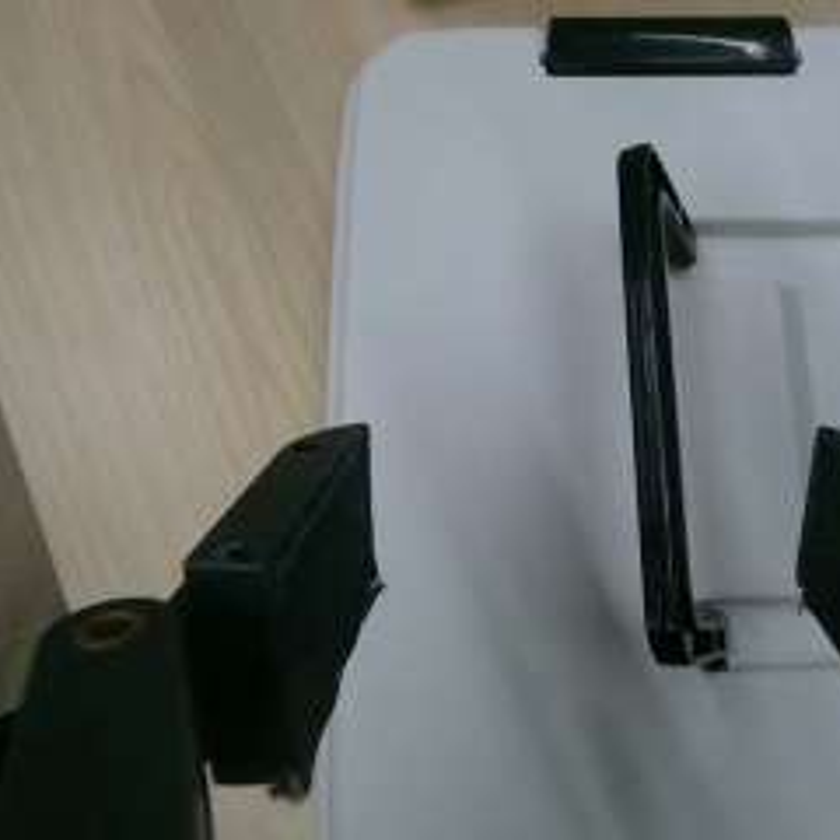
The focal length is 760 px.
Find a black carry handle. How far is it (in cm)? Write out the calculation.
Position in the image: (687, 631)
Edge pixels: (648, 148), (688, 664)
Apparent size = sqrt((688 - 648)**2 + (664 - 148)**2) = 518 px
Actual size ~ 10.3 cm
Depth = focal length * actual size / apparent size = 760 * 10.3 / 518 = 15.1 cm
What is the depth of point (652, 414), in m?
0.145
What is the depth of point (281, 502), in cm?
8.3
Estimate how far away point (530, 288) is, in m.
0.198
